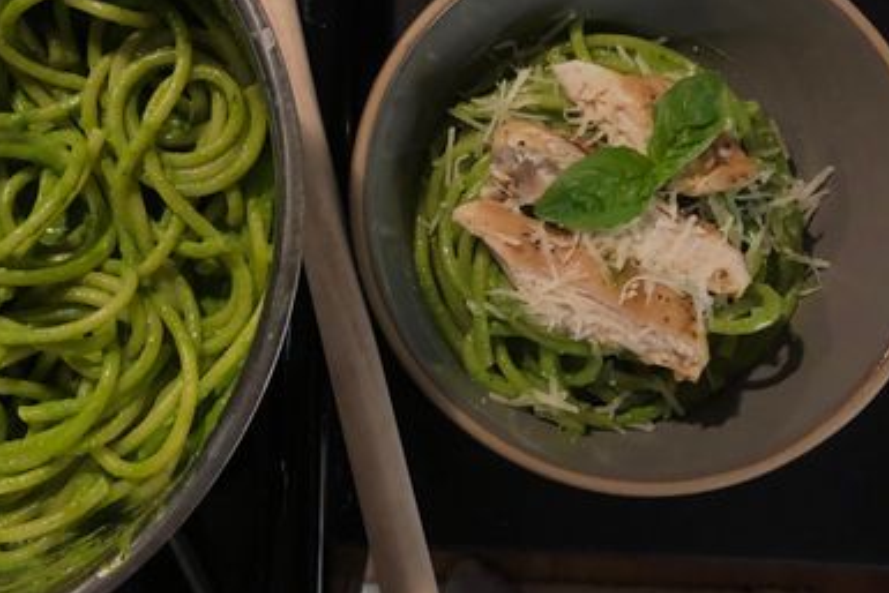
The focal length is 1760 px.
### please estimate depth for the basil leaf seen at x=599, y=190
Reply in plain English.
The basil leaf seen at x=599, y=190 appears at a camera distance of 19.9 inches.

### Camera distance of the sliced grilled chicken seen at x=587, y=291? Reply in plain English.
Relative to the camera, the sliced grilled chicken seen at x=587, y=291 sits at a depth of 20.1 inches.

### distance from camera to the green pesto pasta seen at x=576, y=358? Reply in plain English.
Relative to the camera, the green pesto pasta seen at x=576, y=358 sits at a depth of 21.1 inches.

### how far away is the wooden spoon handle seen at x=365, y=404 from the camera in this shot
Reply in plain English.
From the viewpoint of this photo, the wooden spoon handle seen at x=365, y=404 is 19.2 inches away.

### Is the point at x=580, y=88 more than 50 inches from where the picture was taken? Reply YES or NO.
NO

